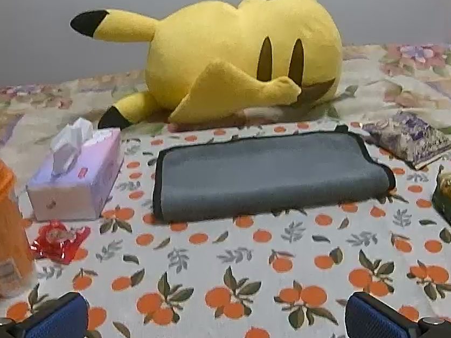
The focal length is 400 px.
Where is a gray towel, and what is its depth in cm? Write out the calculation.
Position in the image: (269, 175)
Endpoints: (153, 188), (376, 160)
Span in the image = √((376 − 153)² + (188 − 160)²) = 225 px
Physical span ≈ 31.3 cm
Depth = focal length × physical span / span in the image = 400 × 31.3 / 225 = 55.6 cm
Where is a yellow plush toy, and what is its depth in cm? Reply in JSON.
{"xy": [243, 61], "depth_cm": 71.3}
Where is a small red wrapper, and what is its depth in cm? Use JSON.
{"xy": [59, 240], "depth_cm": 44.2}
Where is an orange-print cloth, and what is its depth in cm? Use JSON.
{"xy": [269, 293], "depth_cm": 37.8}
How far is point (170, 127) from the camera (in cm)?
75.3
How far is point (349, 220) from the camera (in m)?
0.459
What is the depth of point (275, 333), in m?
0.336
